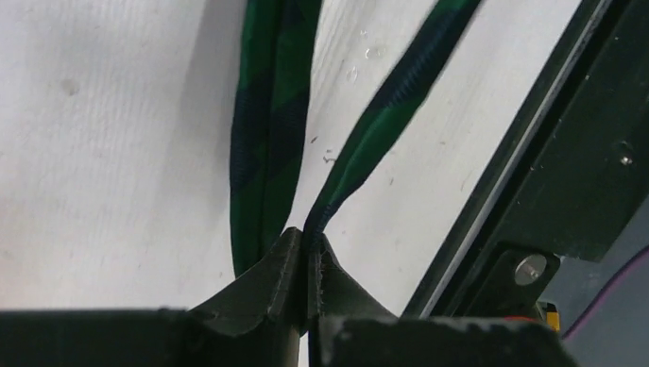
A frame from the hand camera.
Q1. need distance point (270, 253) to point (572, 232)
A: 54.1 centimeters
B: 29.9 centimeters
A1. B

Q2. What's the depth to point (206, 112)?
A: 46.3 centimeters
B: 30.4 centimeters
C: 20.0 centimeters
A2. C

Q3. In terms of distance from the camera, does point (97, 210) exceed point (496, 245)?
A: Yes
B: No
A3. B

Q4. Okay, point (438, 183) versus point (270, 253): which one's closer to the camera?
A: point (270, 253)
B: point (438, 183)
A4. A

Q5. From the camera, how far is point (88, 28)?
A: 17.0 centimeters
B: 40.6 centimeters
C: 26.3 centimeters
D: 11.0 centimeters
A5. A

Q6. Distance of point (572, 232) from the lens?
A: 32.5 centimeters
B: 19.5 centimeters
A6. A

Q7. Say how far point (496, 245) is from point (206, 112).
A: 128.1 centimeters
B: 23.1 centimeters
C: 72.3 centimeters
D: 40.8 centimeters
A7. B

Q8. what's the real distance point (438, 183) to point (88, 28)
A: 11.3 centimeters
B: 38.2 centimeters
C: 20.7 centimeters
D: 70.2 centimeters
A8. C

